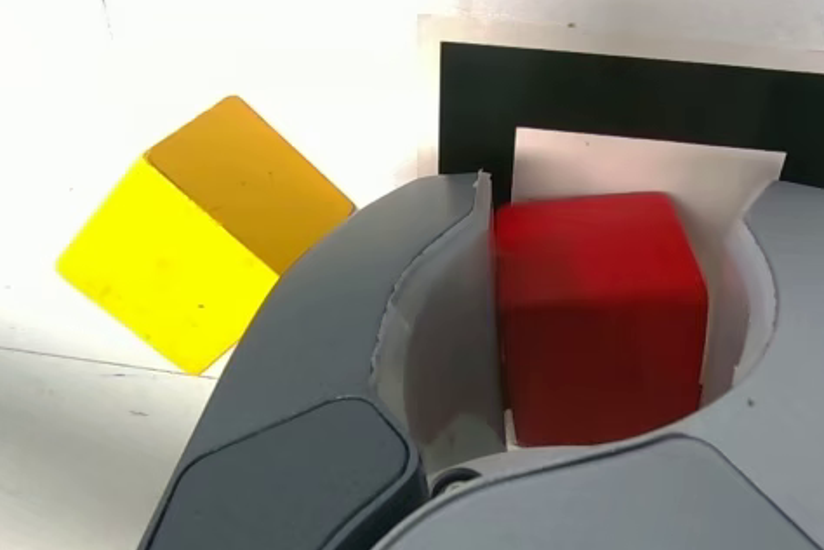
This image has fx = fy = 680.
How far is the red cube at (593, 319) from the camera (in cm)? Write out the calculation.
True size ≈ 3.7 cm
Edges: (501, 328), (705, 309)
Apparent size = √((705 - 501)² + (328 - 309)²) = 205 px
Distance from the camera = focal length × true size / apparent size = 680 × 3.7 / 205 = 12.3 cm
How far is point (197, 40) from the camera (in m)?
0.157
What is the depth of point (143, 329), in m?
0.149
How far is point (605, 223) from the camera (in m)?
0.145
